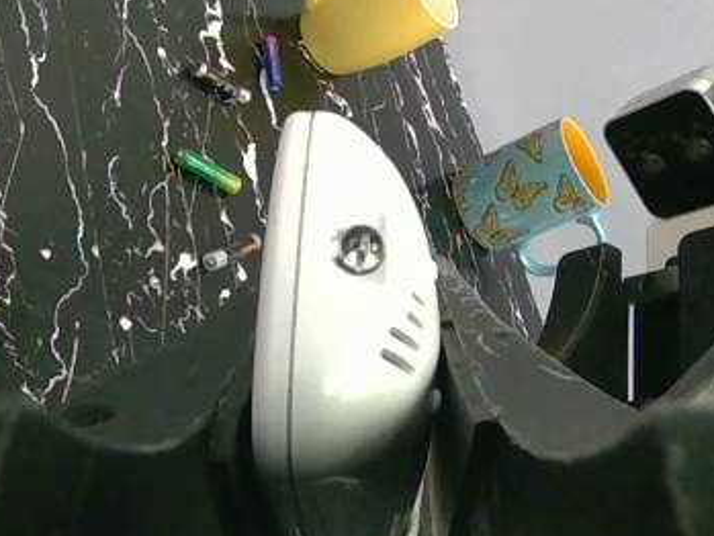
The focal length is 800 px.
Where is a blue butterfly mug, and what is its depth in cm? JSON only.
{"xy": [541, 183], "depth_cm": 67.3}
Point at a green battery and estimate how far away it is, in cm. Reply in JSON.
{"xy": [205, 168], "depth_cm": 44.4}
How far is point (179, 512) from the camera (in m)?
0.055
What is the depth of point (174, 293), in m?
0.398
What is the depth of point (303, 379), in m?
0.080
